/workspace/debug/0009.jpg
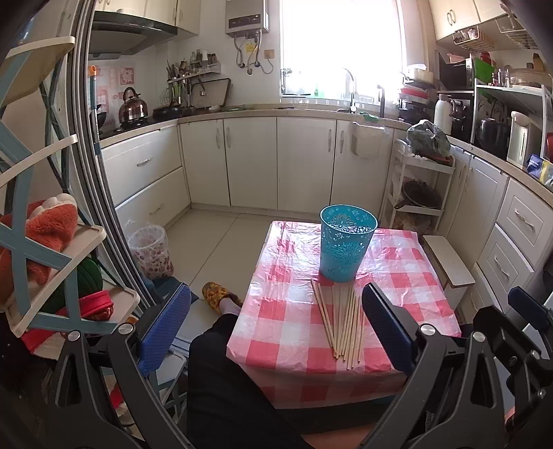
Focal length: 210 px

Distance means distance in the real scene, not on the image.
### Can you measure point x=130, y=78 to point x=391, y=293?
Around 7.3 ft

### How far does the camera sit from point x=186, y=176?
Around 5.1 ft

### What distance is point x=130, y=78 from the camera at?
Around 3.9 ft

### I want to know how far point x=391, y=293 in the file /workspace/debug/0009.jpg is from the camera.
Around 1.5 ft

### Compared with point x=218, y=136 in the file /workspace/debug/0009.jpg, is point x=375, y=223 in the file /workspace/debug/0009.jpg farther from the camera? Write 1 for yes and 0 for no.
0

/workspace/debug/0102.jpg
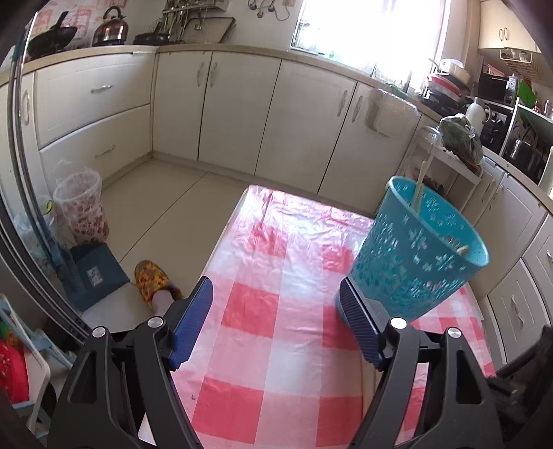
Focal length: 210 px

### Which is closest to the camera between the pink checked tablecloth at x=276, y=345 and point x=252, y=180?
The pink checked tablecloth at x=276, y=345

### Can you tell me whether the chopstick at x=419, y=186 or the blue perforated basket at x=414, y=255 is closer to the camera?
The blue perforated basket

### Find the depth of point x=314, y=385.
Around 0.5 ft

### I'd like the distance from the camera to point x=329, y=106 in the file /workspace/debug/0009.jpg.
Around 5.1 ft

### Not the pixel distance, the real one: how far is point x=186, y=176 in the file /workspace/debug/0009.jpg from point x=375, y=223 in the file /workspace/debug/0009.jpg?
Around 4.9 ft

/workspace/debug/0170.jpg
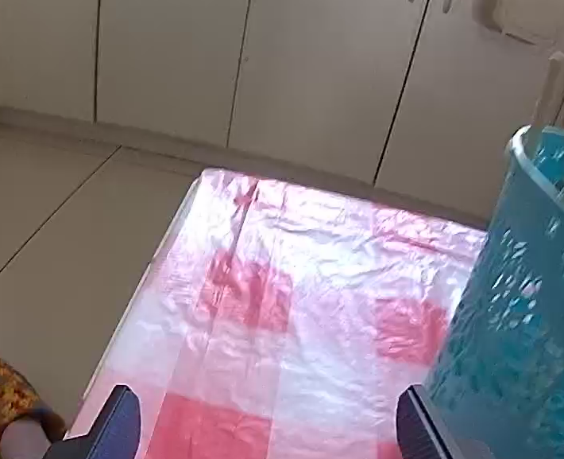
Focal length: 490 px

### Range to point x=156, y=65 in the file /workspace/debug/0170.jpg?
Around 3.7 ft

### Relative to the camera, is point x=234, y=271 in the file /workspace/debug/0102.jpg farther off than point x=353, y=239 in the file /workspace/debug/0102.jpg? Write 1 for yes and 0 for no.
0

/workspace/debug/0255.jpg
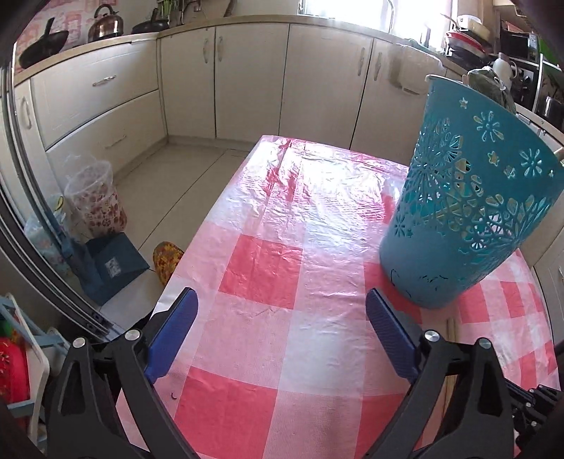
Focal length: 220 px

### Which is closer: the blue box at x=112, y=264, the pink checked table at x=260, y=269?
The pink checked table

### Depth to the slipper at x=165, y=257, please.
Around 1.8 ft

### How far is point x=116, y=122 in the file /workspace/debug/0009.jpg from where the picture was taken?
Around 4.0 ft

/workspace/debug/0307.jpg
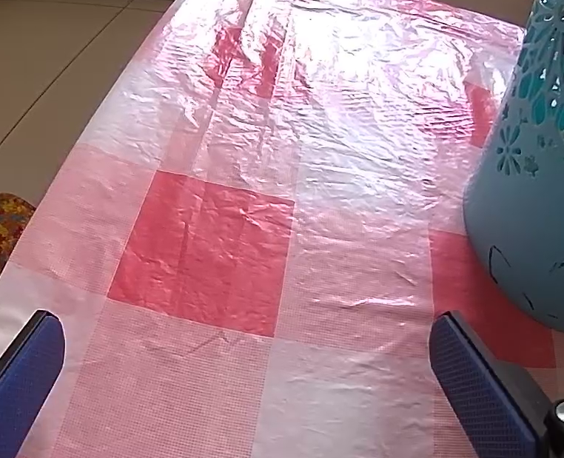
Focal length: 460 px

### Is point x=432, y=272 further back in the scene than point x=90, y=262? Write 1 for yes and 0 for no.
1

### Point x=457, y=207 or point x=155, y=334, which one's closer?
Point x=155, y=334

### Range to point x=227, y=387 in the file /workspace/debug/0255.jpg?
Around 0.3 ft

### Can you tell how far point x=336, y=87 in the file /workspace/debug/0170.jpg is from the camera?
Around 3.5 ft

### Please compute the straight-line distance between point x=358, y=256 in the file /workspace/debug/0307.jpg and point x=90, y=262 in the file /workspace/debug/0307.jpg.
Around 0.3 ft

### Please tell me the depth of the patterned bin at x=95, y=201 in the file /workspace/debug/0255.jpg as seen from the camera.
Around 1.8 ft

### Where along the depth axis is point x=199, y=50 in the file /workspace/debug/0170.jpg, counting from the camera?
Around 3.5 ft

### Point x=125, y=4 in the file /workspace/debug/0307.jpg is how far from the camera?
Around 3.5 ft

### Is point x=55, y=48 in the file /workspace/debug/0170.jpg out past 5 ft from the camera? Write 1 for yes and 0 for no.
0

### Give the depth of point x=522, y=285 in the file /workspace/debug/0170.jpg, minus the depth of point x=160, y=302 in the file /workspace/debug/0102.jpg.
-1.1 ft

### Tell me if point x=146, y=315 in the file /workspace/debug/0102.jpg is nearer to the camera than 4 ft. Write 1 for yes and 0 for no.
1

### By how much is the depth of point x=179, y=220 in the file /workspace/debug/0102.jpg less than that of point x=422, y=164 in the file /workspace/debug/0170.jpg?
0.8 ft

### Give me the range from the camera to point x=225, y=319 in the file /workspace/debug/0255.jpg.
Around 0.4 ft

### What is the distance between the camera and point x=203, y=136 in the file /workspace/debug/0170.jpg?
Around 4.0 ft

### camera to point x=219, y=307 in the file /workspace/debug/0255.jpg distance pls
Around 0.4 ft

